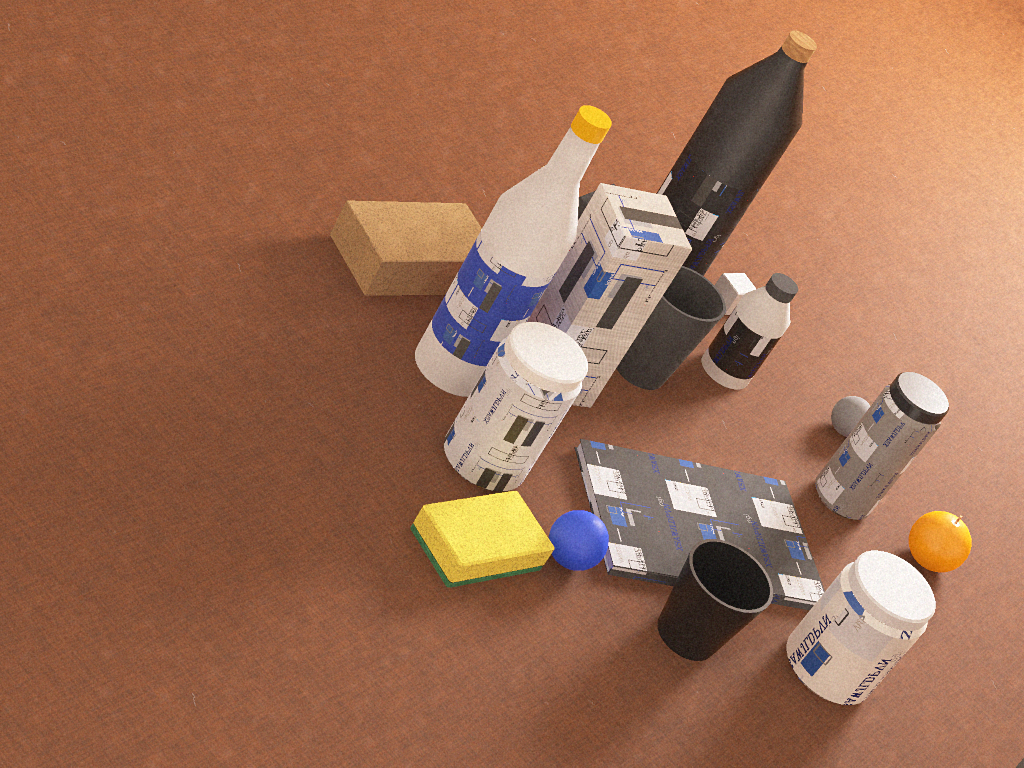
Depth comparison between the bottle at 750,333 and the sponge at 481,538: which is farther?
the bottle
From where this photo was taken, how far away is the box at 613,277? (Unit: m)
1.76 meters
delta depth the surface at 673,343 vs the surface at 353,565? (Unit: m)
0.30 meters
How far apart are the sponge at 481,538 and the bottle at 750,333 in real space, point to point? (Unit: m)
0.46 meters
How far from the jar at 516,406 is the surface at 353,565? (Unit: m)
0.20 meters
